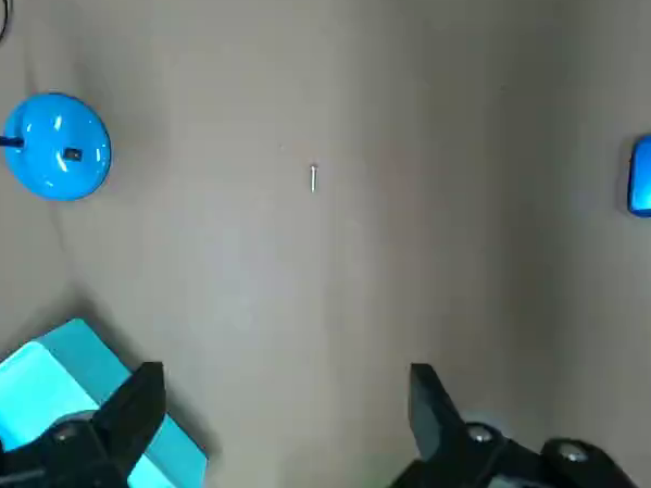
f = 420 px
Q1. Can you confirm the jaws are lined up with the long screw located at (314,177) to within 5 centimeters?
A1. No

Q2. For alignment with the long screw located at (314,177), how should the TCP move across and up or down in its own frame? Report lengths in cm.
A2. Go 0.5 centimeters right and 7.2 centimeters up.

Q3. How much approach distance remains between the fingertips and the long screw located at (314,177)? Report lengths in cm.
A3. 42.9 centimeters or so.

